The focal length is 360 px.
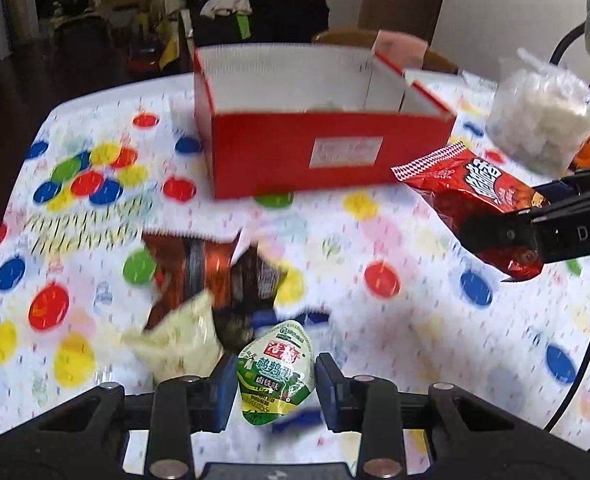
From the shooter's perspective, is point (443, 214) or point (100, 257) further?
point (100, 257)

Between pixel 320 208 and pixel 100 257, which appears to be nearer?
pixel 100 257

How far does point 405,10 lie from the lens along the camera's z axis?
7.137ft

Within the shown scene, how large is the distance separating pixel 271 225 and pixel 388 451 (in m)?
0.313

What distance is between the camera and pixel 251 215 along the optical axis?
0.375m

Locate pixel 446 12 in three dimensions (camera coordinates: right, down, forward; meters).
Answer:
(0.600, -0.906, 1.146)

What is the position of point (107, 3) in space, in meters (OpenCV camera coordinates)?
(-1.742, -2.346, 2.635)

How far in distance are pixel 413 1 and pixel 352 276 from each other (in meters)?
2.662

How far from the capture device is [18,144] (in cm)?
166.0

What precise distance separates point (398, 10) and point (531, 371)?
262.3cm

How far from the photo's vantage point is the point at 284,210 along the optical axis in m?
0.386

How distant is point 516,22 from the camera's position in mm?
885

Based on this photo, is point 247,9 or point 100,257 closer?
point 100,257

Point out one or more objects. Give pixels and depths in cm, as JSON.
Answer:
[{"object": "balloon-print tablecloth", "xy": [417, 320], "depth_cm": 31.1}, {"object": "small green egg-shaped snack pack", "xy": [275, 371], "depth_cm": 14.2}]

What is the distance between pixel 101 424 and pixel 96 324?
235 mm

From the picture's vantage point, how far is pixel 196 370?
20.7 centimetres

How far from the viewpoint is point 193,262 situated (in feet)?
0.846

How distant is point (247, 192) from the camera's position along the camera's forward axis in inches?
15.19
